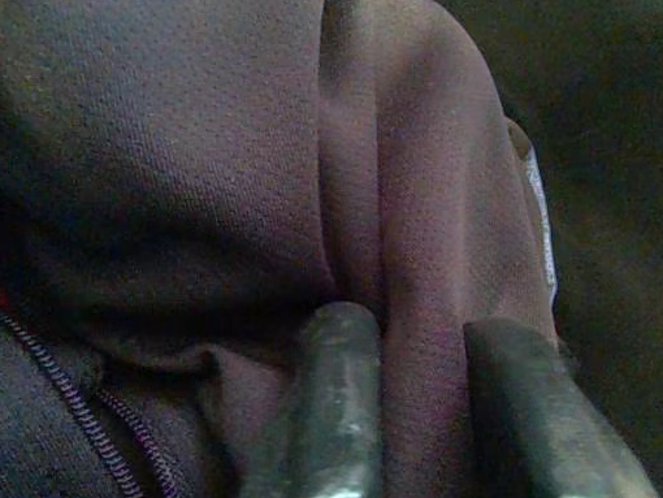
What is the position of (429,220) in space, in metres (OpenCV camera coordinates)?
(0.019, -0.005, 0.099)

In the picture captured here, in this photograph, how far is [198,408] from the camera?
0.331 feet

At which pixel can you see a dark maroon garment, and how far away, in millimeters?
[206, 130], 87 millimeters

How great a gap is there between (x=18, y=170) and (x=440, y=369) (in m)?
0.075

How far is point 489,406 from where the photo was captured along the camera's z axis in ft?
0.241

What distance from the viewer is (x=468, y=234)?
0.104 metres

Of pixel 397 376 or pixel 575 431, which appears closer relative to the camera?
pixel 575 431

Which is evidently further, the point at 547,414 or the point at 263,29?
the point at 263,29

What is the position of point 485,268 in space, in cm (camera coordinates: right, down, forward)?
(3.2, 0.4, 10.5)

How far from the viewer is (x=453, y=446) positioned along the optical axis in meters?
0.079

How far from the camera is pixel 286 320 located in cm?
10.1

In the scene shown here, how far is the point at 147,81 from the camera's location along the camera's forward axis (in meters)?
0.084

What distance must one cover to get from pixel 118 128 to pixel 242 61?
0.023 m

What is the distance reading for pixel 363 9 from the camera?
11.1 centimetres

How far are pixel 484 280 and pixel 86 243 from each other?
0.076 meters

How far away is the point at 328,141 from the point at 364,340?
0.039 metres

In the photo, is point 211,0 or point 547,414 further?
point 211,0

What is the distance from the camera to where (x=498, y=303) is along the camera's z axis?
0.104 metres
